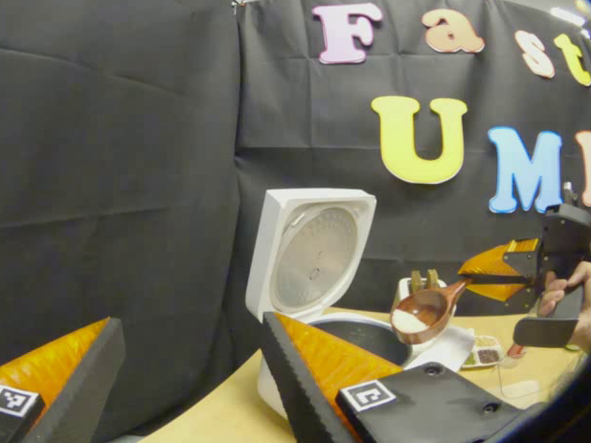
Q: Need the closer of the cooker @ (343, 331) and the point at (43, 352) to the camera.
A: point at (43, 352)
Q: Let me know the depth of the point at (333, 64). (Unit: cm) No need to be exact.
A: 107
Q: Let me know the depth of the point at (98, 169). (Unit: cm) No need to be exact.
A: 60
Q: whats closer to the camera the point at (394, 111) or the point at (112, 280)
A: point at (112, 280)
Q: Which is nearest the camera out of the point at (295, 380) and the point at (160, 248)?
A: point at (295, 380)
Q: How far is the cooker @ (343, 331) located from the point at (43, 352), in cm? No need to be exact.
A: 60
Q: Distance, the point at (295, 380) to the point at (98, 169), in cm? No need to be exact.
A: 71
